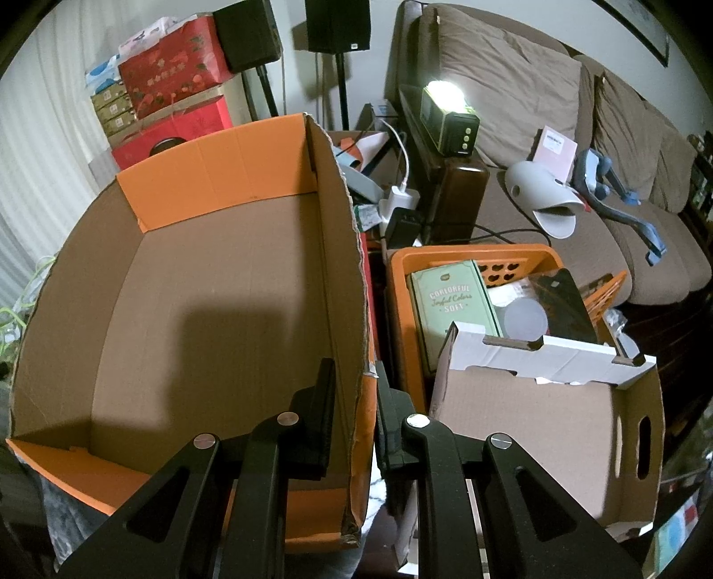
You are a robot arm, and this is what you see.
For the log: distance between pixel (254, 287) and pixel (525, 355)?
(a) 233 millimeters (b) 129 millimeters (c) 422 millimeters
(a)
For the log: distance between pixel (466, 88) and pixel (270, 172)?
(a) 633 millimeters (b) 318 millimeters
(a)
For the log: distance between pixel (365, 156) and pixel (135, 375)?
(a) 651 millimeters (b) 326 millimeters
(a)
